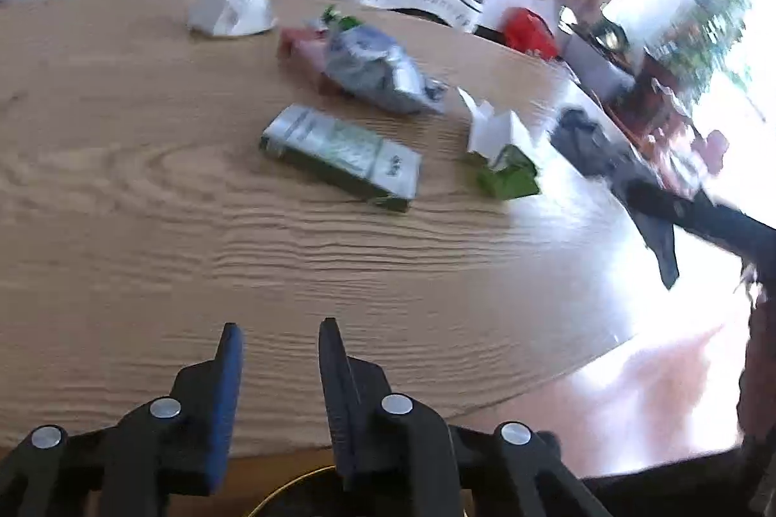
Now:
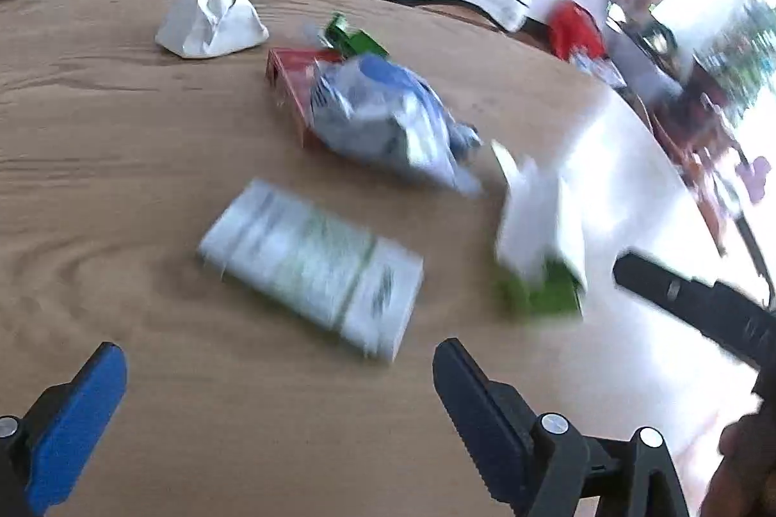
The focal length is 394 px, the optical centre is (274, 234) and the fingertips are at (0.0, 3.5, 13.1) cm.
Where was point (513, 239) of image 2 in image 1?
[481, 143]
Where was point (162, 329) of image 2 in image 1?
[240, 191]
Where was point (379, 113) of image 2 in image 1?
[375, 57]
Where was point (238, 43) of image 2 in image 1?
[256, 27]
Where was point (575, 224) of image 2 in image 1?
[528, 142]
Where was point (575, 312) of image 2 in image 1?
[538, 190]
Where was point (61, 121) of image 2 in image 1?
[117, 76]
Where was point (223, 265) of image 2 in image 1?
[282, 144]
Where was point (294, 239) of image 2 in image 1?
[328, 133]
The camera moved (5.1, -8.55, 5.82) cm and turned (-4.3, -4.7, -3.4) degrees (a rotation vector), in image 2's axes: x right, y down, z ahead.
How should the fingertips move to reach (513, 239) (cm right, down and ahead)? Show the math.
In image 1: (481, 143)
Lens distortion: too large to triangulate
Estimated depth ≈ 20.8 cm
Right of the camera ≈ 14.5 cm
Down from the camera ≈ 0.3 cm
Offset = (right, down, depth) - fingertips = (14.5, 0.3, 20.8) - (0.0, 3.5, 13.1) = (14.5, -3.2, 7.7) cm
Would closing now pinch that exact spot? no
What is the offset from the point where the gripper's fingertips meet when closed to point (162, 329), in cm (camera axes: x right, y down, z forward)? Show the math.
In image 1: (240, 191)
Lens distortion: small
With the camera's turn undone = (240, 191) rotated by (4.3, 4.7, 3.4) degrees = (276, 160)
Shift in y = 160 - 329 = -169 px
Pixels from centre = 160 - 234 = -74 px
Depth = (focal length * move down - pixels from centre * move ahead) / shift = (394 * (-8.55) - (-74) * 5.82) / (-169) = (-3368.7 - (-430.68)) / (-169) = -2938.02 / (-169) = 17.4 cm
Right of the camera ≈ -5.2 cm
Down from the camera ≈ 4.4 cm
Offset = (right, down, depth) - fingertips = (-5.2, 4.4, 17.4) - (0.0, 3.5, 13.1) = (-5.2, 0.9, 4.3) cm
Would closing now pinch that exact spot? no
